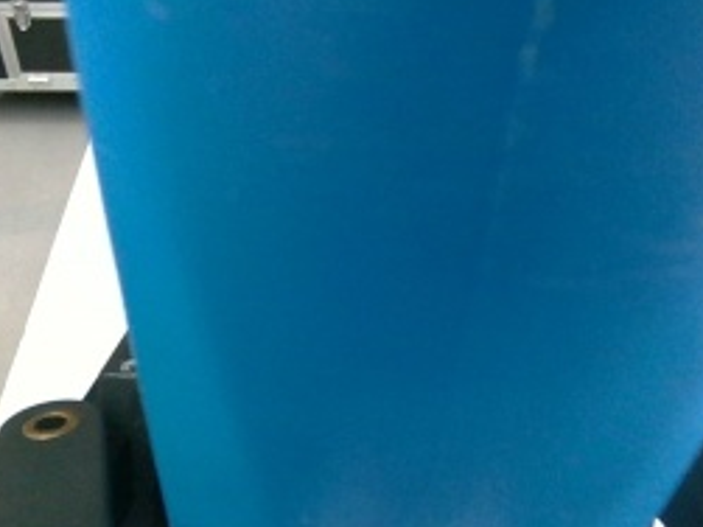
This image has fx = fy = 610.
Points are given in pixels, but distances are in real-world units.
> How far are the spot at column 228, row 365 and the spot at column 88, row 441 from each other?
The distance is about 3.0 cm.
> Find the depth of the spot at column 228, row 365.
Roughly 4.9 cm from the viewpoint.
> Is the spot at column 71, row 435 or is the spot at column 197, row 68 the farther one from the camera?
It would be the spot at column 71, row 435.
> Taking depth into account, what's the distance between the spot at column 679, row 74 and the spot at column 29, row 23?
roughly 228.9 cm
> Could you estimate how far the spot at column 29, row 23 is from the camera?
I'd say 191.2 cm.
